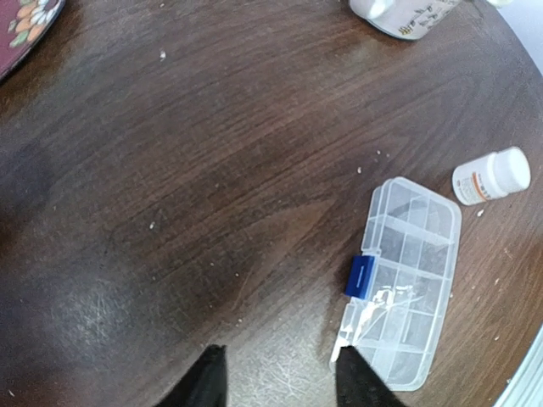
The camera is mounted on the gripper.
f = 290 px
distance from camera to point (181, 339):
13.9 cm
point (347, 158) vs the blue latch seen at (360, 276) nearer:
the blue latch seen at (360, 276)
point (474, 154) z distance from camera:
21.1 cm
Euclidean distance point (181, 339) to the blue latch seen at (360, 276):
10.5 cm
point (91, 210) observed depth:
13.8 cm
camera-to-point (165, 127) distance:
15.4 cm
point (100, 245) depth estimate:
13.7 cm
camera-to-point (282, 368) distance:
14.9 cm
